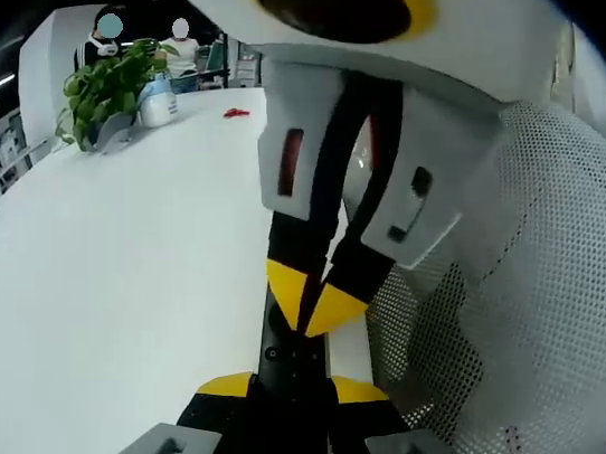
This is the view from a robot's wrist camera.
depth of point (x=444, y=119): 2.1 inches
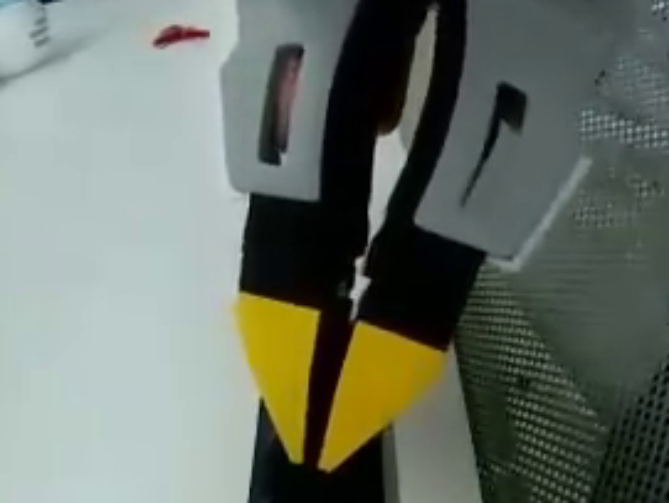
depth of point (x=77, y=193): 11.2 inches
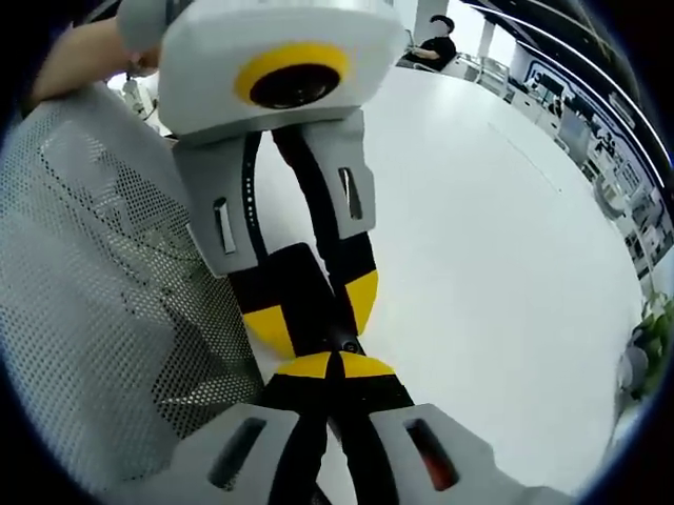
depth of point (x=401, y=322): 6.1 inches
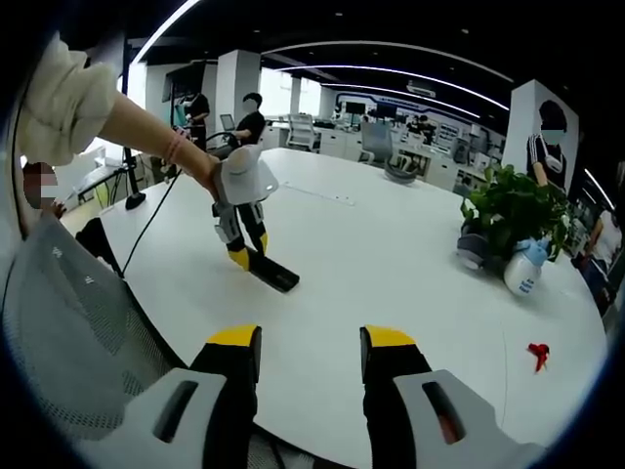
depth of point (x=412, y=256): 16.4 inches
